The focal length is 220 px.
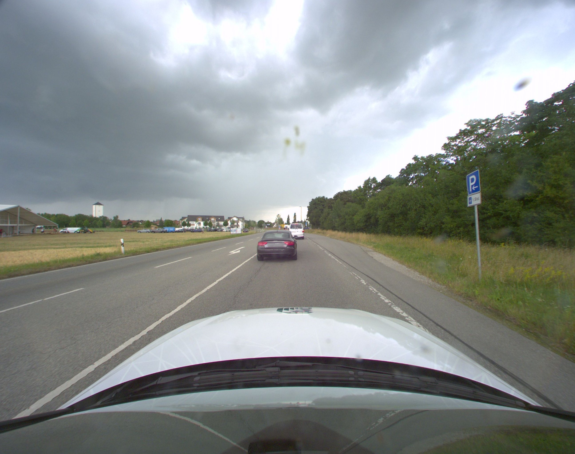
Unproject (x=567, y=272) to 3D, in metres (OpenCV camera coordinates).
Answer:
(7.33, 1.21, 5.72)

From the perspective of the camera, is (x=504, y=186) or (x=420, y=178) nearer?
(x=504, y=186)

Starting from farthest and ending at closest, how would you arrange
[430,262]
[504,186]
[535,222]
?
1. [504,186]
2. [535,222]
3. [430,262]

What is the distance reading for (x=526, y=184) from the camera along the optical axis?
11587 millimetres

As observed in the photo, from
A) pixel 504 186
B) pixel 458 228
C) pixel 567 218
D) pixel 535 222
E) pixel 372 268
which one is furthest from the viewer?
pixel 458 228

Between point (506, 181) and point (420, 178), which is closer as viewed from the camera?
point (506, 181)

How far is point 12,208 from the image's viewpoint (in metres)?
53.3

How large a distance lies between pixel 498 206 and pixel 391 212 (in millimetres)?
13780

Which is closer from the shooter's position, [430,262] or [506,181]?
[430,262]

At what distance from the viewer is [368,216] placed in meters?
32.8

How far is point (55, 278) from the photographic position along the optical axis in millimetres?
7240

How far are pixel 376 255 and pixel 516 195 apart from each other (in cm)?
915

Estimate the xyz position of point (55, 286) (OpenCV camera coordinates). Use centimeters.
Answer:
(-665, 168, 606)

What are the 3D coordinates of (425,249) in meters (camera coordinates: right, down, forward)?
(8.42, 1.48, 13.49)

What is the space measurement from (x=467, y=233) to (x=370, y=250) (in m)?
7.10

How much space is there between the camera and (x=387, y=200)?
28.8 meters

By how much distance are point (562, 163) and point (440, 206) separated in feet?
28.5

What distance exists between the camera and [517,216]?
12389 mm

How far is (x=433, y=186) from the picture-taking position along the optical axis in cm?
2041

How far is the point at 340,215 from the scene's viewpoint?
46.8 m

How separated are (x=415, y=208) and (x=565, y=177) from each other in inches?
401

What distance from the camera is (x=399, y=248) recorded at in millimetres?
14848

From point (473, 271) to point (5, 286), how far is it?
13905 mm
